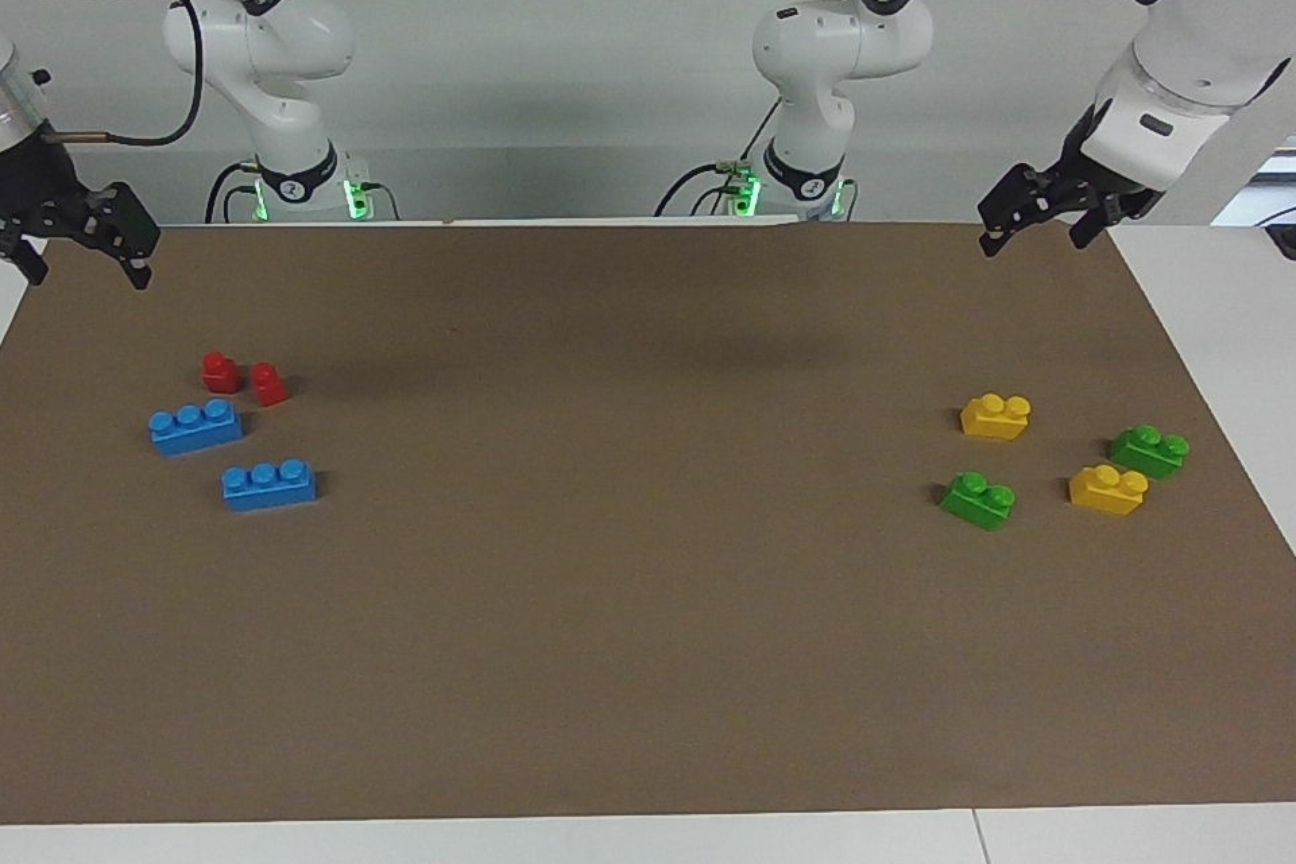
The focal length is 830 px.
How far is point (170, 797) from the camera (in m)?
0.786
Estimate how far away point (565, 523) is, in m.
0.963
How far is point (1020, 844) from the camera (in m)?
0.776
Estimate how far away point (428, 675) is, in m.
0.858
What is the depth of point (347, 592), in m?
0.906
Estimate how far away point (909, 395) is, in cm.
107.0
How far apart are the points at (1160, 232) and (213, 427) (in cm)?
138.6
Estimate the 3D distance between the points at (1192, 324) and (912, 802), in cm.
82.5
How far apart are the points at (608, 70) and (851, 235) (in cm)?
75.8
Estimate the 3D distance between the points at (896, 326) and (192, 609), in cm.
94.9
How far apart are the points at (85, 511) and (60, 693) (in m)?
0.208
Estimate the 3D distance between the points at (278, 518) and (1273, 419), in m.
1.259
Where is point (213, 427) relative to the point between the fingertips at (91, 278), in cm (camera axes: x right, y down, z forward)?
-1.0, 14.4, 27.6
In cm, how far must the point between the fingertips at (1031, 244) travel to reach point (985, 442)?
33.1
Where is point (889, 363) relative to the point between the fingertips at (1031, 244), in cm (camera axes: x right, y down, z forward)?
-0.4, 10.3, 32.3
